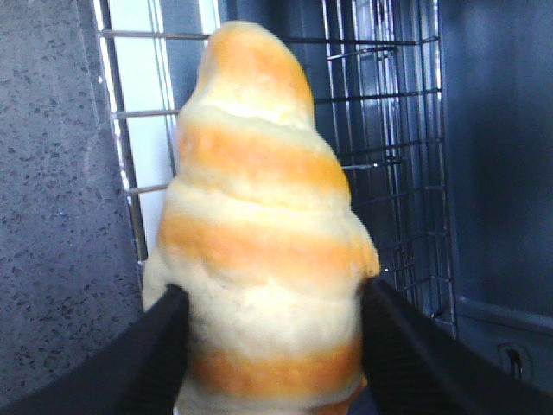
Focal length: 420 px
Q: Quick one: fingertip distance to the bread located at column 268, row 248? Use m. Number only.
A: 0.026
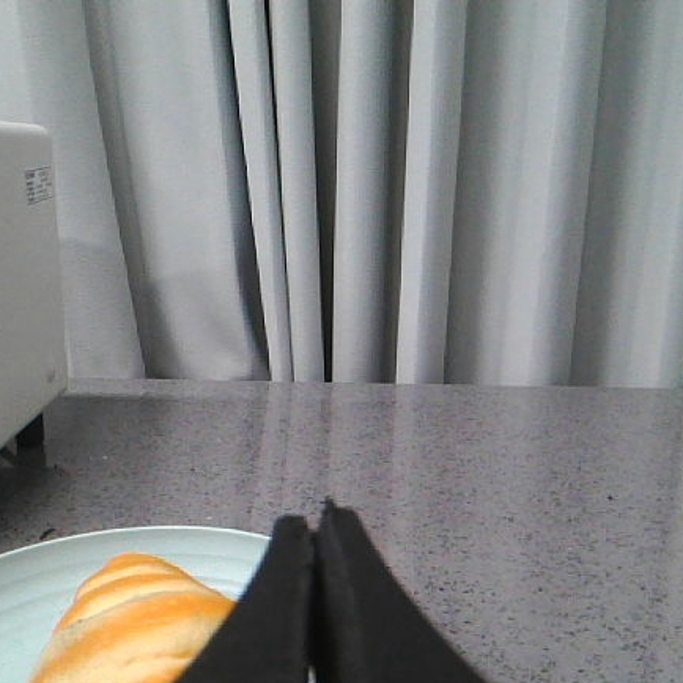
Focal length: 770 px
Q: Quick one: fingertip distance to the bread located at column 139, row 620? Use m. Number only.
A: 0.145
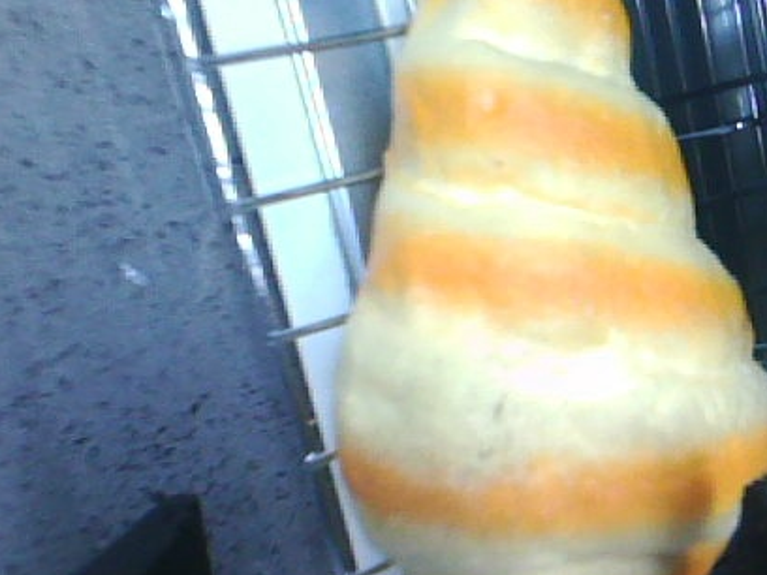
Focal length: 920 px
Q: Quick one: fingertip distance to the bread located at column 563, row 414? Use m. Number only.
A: 0.025
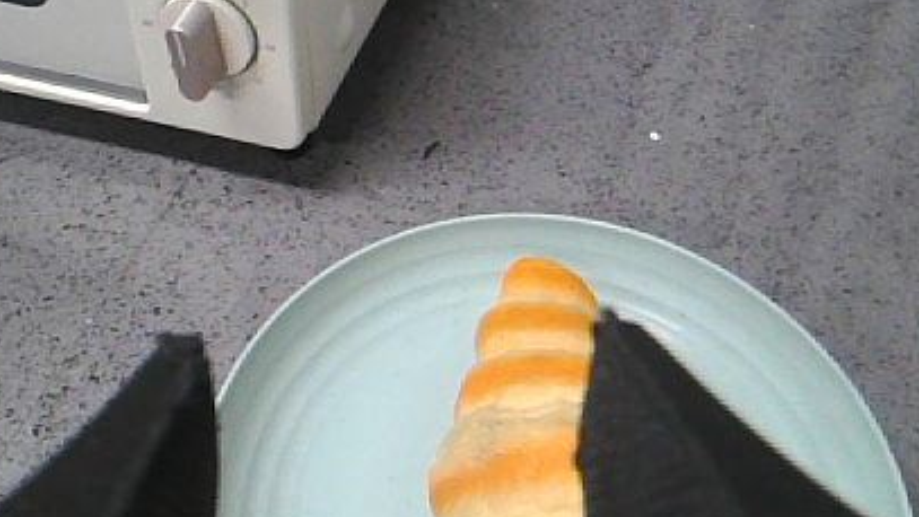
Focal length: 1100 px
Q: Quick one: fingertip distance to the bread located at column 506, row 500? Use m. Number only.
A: 0.195
